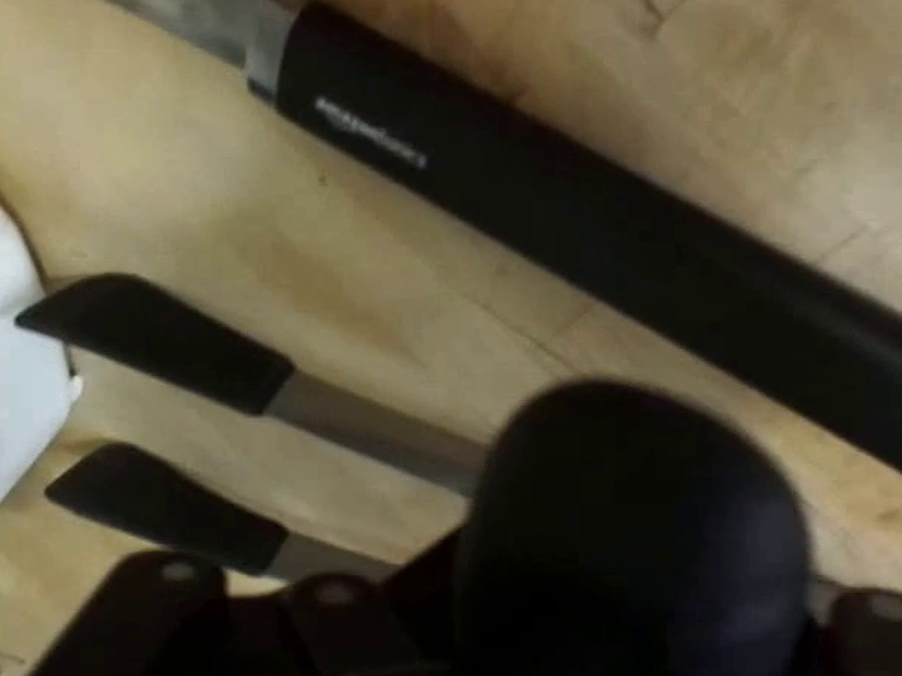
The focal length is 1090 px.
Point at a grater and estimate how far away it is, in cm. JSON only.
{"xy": [627, 538], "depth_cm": 11.0}
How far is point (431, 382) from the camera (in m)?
0.28
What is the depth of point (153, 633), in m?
0.12
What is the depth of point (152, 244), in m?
0.30
